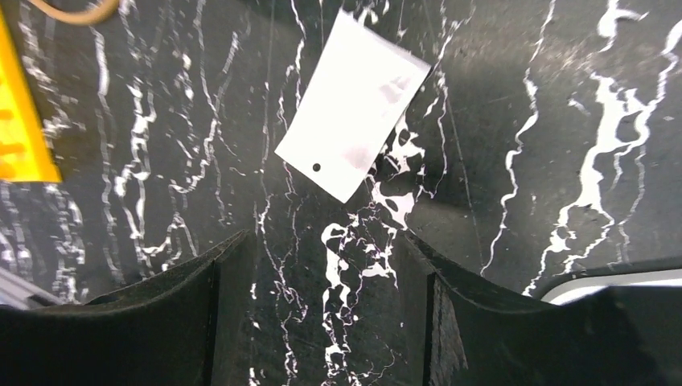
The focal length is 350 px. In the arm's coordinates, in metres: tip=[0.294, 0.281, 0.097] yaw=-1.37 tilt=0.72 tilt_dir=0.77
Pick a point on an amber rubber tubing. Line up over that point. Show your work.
Amber rubber tubing: pixel (84, 18)
Where the gripper would land: (382, 191)
Error right in the picture: about -0.247 m
Error up in the picture: about 0.118 m
Picture right, in the arm's axes = (cos(yaw), sin(yaw)) = (cos(-1.37), sin(-1.37)) = (0.199, -0.980)
Picture up, in the arm's axes = (-sin(yaw), cos(yaw)) = (0.980, 0.199)
Move = error right * picture right + error up * picture up = -0.247 * (0.199, -0.980) + 0.118 * (0.980, 0.199) = (0.066, 0.266) m
New position = tip + move = (0.294, 0.281) + (0.066, 0.266) = (0.360, 0.547) m
Distance to move = sqrt(0.066^2 + 0.266^2) = 0.274 m
Lined up before the move (within 0.02 m)? 0.274 >= 0.02, so no
